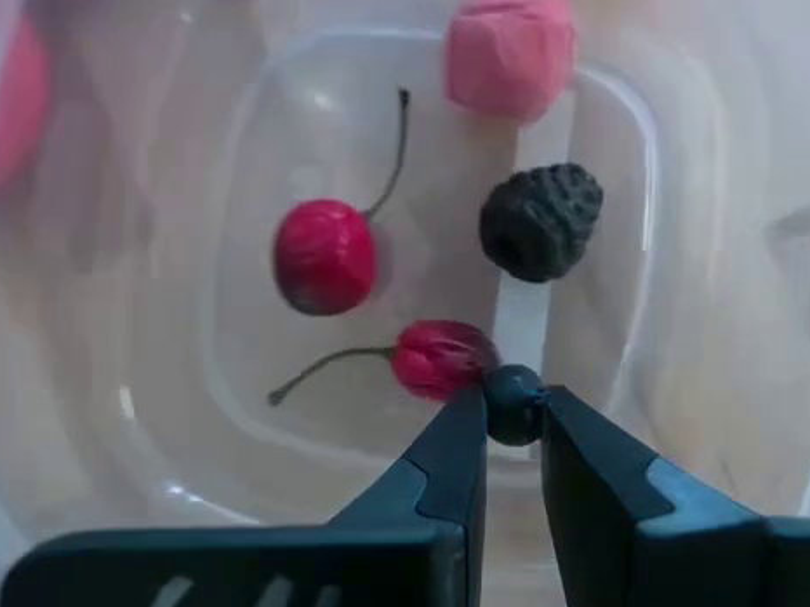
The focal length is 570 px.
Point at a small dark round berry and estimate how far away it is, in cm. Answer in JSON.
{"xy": [513, 383], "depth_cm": 10.9}
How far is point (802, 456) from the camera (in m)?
0.14
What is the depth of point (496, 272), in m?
0.14
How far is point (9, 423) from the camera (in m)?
0.14
